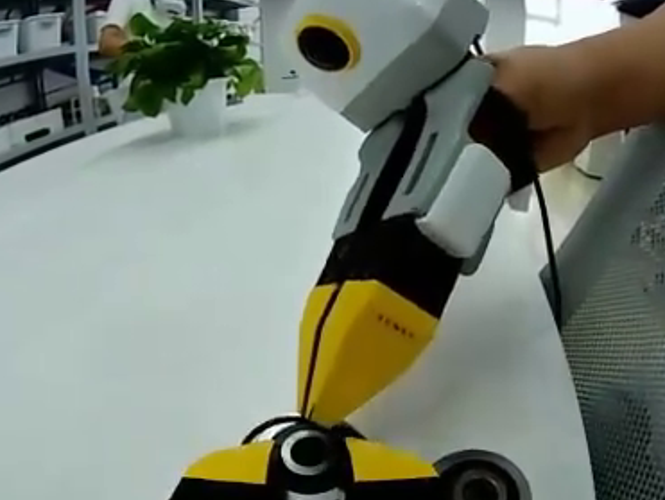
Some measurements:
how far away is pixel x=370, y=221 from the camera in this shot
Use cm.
14.9 cm
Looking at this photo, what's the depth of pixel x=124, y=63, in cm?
64.3 cm
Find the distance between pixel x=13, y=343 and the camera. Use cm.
18.0 cm
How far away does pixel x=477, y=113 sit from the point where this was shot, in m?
0.118 m
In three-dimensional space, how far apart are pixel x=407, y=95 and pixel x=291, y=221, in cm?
21.2 cm
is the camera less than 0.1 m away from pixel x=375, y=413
No
